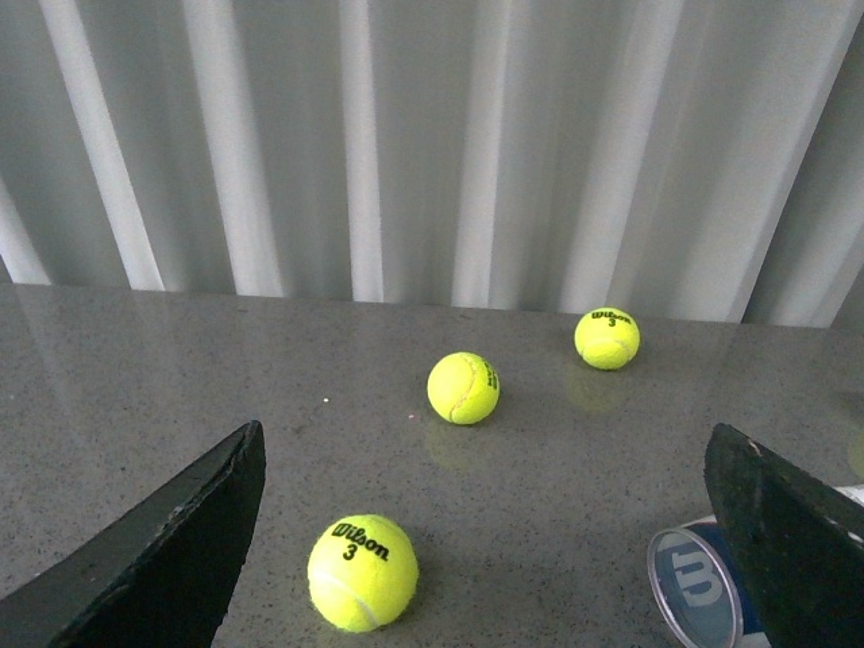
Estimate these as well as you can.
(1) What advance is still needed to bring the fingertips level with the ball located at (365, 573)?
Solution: Around 12.0 cm to go.
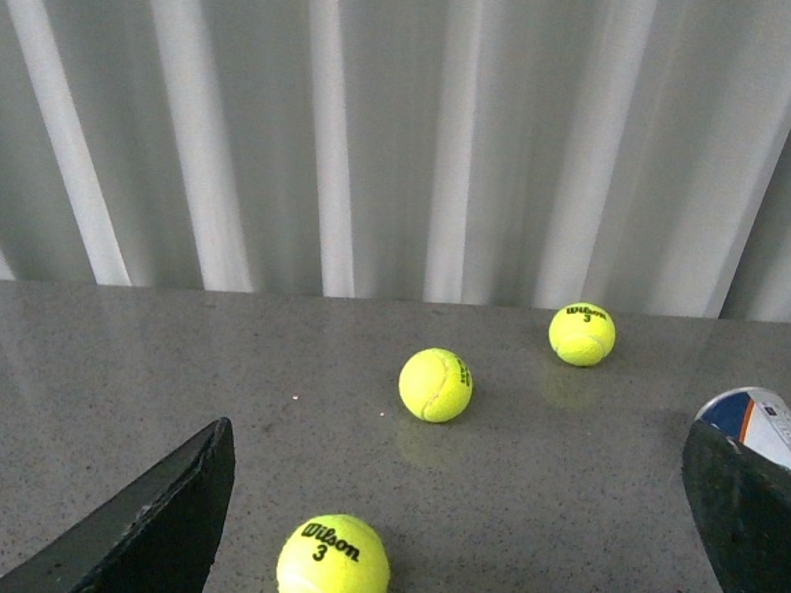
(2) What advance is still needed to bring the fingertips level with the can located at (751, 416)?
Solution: Around 24.2 cm to go.
